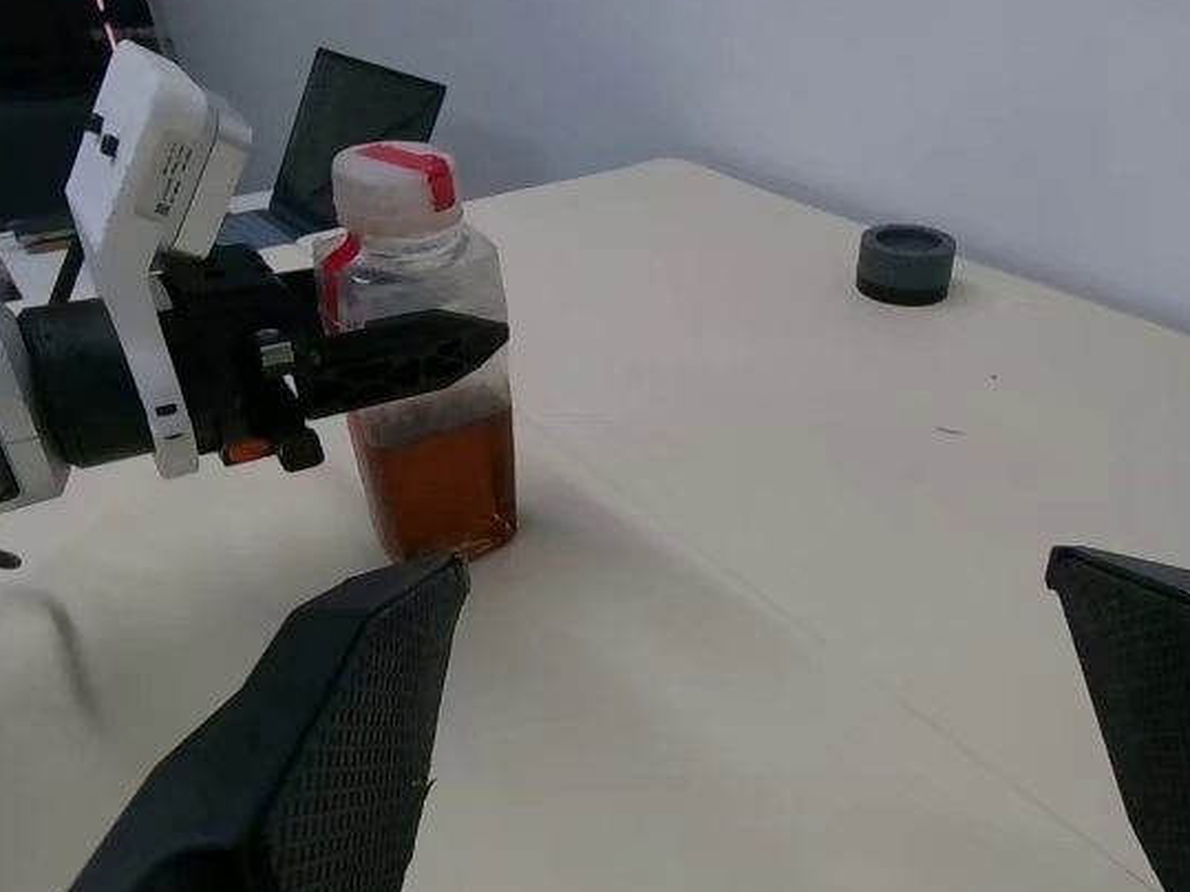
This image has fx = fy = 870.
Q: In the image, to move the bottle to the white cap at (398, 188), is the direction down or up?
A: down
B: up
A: B
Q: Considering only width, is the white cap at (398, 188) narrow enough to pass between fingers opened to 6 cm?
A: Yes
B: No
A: A
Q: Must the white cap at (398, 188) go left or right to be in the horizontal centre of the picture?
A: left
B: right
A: B
